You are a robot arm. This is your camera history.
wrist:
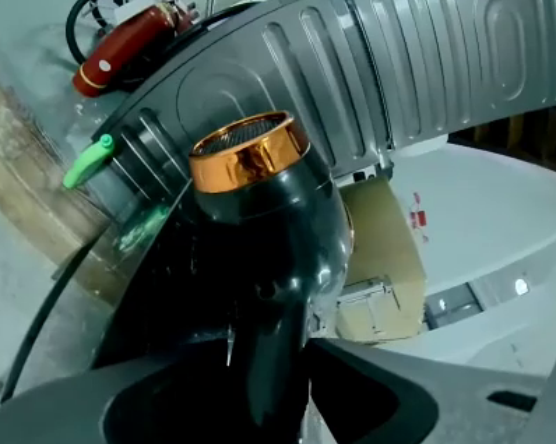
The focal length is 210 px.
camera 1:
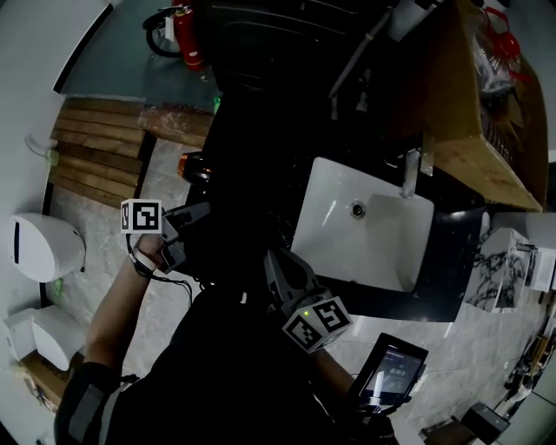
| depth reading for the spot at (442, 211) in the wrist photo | 126.5 cm. |
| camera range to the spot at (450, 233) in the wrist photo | 112.6 cm. |
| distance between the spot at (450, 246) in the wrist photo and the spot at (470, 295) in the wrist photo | 355.8 cm. |
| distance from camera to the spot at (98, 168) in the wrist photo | 57.4 cm. |
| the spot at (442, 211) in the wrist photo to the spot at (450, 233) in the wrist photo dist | 20.9 cm. |
